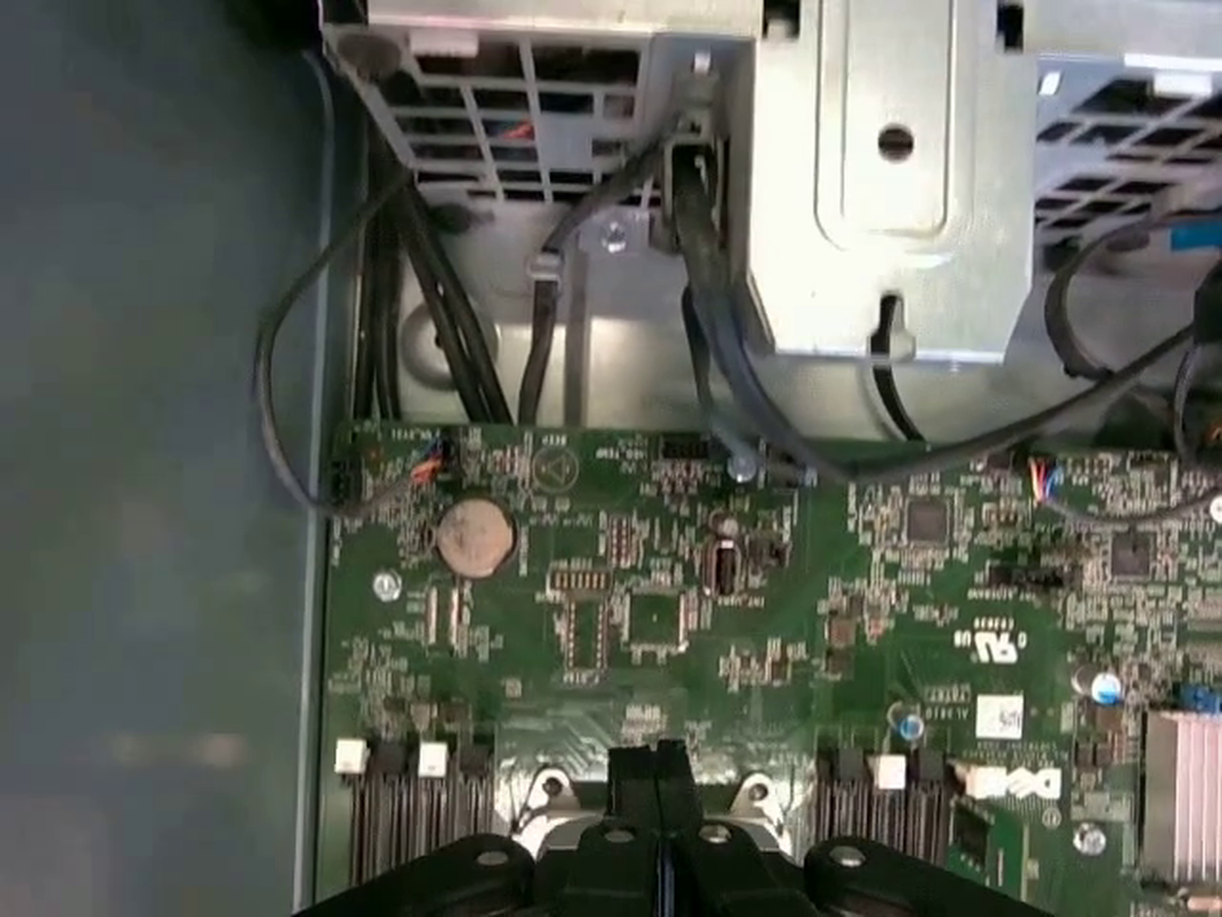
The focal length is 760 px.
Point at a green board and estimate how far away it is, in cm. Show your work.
Pixel: (766, 621)
Endpoints: (326, 659), (1173, 682)
Size in the image = √((1173 − 326)² + (682 − 659)²) = 847 px
Actual size ≈ 23.3 cm
Depth = focal length × actual size ÷ size in the image = 760 × 23.3 ÷ 847 = 20.9 cm
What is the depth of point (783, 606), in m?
0.21
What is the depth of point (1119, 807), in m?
0.21
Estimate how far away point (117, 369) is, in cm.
11.5
